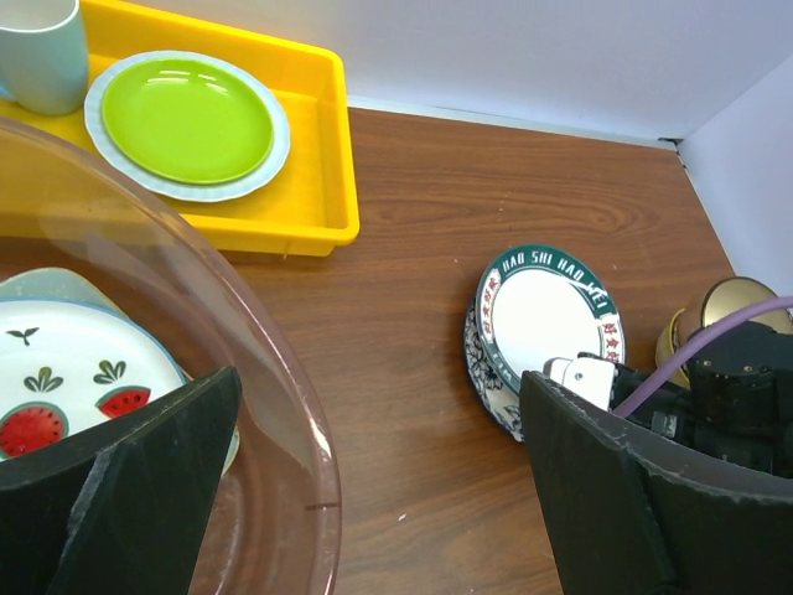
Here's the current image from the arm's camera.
Sharing only one half of the picture, left or right, which half would mostly leave out the teal mug at (42, 31)?
a: left
b: right
b
If the teal mug at (42, 31) were shoved to the left across the picture, would it head toward the middle or the edge?
a: the edge
b: the middle
a
